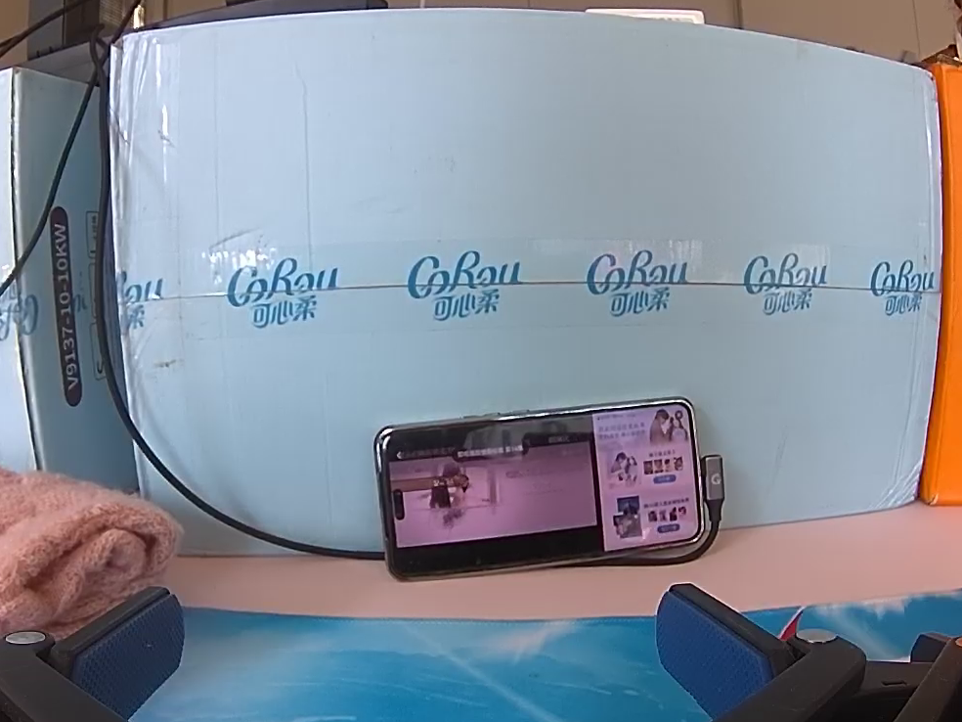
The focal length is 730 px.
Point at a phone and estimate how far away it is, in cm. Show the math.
Pixel: (536, 484)
Opposite edges: (544, 411), (557, 564)
Apparent size = sqrt((557 - 544)^2 + (564 - 411)^2) = 154 px
Physical size ≈ 7.7 cm
Distance = focal length * physical size / apparent size = 730 * 7.7 / 154 = 36.5 cm
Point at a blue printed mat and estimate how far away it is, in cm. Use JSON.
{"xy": [420, 718], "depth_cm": 24.1}
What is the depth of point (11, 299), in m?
0.356
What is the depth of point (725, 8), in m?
3.442
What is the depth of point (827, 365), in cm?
36.7
